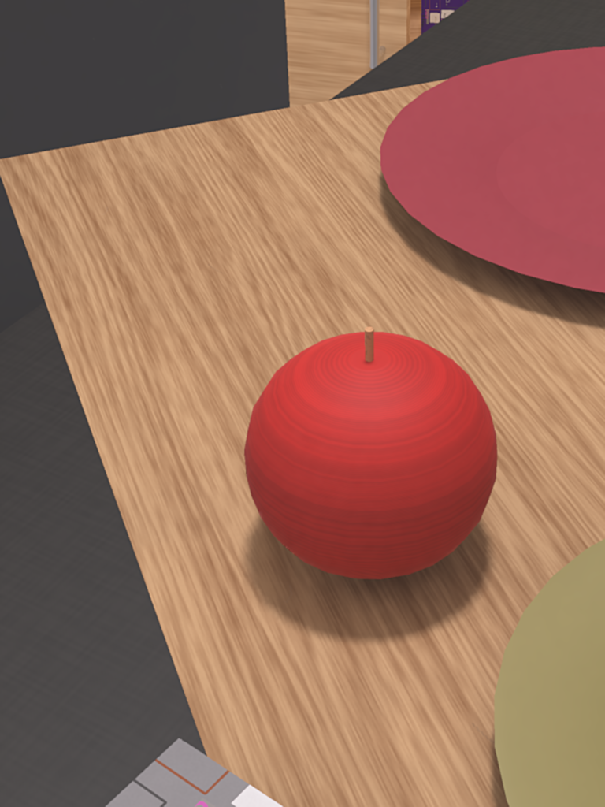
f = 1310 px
Which of the surface at column 567, row 165 or the surface at column 83, row 94 is the shorter distance from the camera?
Answer:
the surface at column 567, row 165
Which of the surface at column 158, row 475 or the surface at column 140, row 340 is the shorter distance from the camera?
Answer:
the surface at column 158, row 475
Which of the surface at column 571, row 760 or the surface at column 416, row 135 is the shorter distance from the camera?
Answer:
the surface at column 571, row 760
How far off is the surface at column 573, row 347 from whoever took this picture?
Answer:
about 19.5 in
How far apart, point to point, are the surface at column 158, row 475 and the surface at column 140, row 340?
Answer:
about 3.3 in
